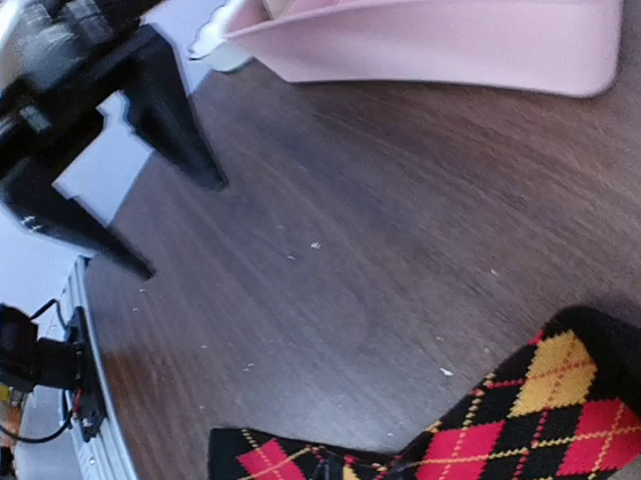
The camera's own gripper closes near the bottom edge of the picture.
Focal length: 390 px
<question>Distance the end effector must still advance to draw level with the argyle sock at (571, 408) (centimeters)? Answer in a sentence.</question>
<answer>In the pointing direction, the distance still to close between the jaws and the argyle sock at (571, 408) is 4.6 cm.</answer>
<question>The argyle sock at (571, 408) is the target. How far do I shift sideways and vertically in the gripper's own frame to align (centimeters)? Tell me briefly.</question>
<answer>Shift 9.2 cm right and 2.7 cm down.</answer>
